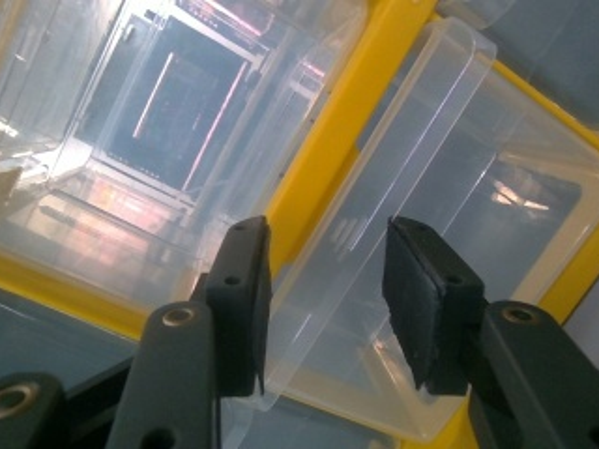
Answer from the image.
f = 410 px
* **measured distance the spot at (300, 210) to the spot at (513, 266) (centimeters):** 8.3
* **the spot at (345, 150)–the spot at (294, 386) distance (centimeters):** 8.1
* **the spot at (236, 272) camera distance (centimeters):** 7.7
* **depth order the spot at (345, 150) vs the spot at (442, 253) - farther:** spot at (345, 150)
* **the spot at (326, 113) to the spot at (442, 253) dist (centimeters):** 5.3
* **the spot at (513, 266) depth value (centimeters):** 14.6
